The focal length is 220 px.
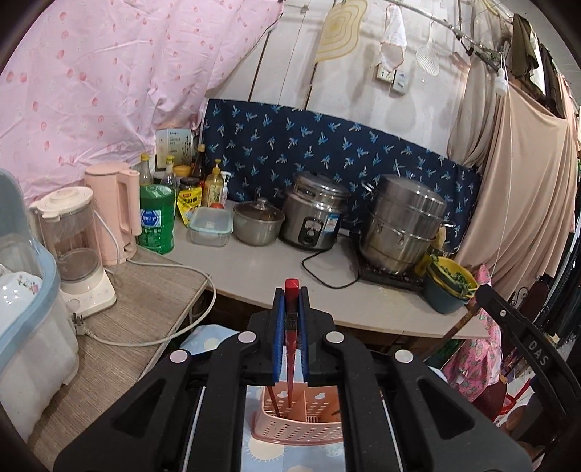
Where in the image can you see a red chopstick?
(291, 341)

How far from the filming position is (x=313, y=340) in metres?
0.08

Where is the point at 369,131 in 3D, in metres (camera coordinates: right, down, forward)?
(0.347, -0.459, 0.869)

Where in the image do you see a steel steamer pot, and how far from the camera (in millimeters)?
(403,225), 656 millimeters

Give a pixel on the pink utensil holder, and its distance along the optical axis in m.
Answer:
(301, 423), 0.203 m

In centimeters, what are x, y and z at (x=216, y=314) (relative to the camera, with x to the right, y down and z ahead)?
(-21.8, 22.9, 59.5)

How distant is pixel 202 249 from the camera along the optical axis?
0.68 m

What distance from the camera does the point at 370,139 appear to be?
0.88 metres

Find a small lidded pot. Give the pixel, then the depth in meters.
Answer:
(259, 223), 0.743 meters

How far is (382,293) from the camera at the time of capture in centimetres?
70.5

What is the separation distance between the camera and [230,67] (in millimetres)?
807

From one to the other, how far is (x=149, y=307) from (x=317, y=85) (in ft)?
3.64

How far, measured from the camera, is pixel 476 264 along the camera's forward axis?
886mm

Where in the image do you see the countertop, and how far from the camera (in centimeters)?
(254, 269), 65.9 centimeters

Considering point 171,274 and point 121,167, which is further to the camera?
point 171,274

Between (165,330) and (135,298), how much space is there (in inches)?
4.53

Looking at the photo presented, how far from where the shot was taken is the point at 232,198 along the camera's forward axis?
110.9cm

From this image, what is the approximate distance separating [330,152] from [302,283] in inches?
23.46

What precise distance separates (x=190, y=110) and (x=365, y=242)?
0.91 meters

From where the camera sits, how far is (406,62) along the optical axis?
0.78 metres

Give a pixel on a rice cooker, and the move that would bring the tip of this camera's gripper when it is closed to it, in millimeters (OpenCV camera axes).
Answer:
[314, 216], offset (81, -100, 637)

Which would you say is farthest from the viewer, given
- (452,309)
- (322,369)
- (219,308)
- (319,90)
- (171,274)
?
(319,90)

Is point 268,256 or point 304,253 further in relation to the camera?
point 304,253
